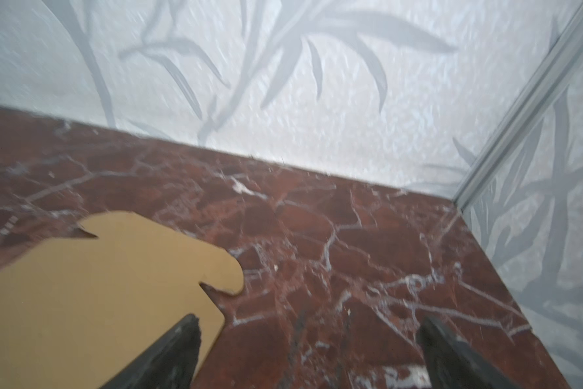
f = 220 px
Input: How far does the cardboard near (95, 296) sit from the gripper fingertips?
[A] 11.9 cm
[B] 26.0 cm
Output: [B] 26.0 cm
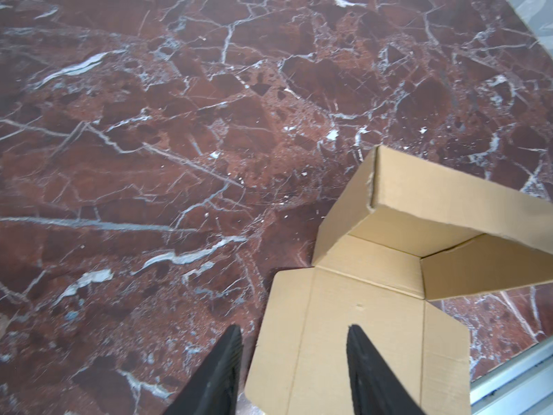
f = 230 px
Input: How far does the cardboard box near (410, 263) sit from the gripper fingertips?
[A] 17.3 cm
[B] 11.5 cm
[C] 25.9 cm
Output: [C] 25.9 cm
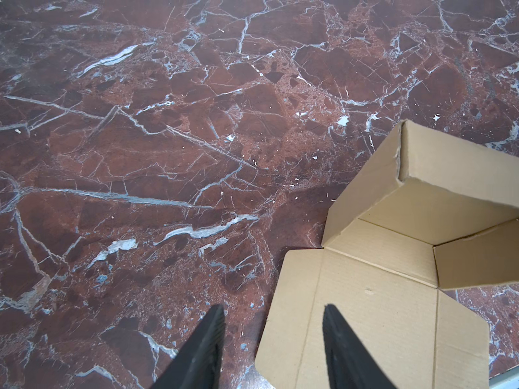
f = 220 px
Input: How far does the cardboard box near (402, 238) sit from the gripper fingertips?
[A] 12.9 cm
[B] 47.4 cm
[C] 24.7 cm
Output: [C] 24.7 cm
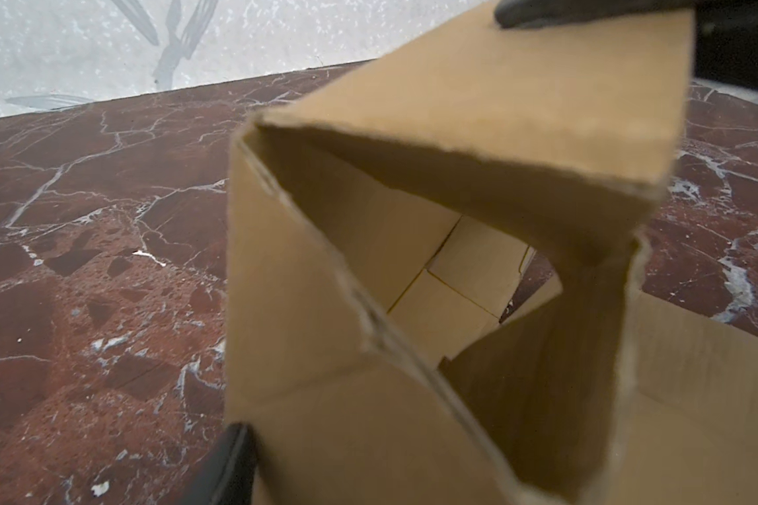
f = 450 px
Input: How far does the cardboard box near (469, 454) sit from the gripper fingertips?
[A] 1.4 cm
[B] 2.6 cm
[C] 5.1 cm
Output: [C] 5.1 cm
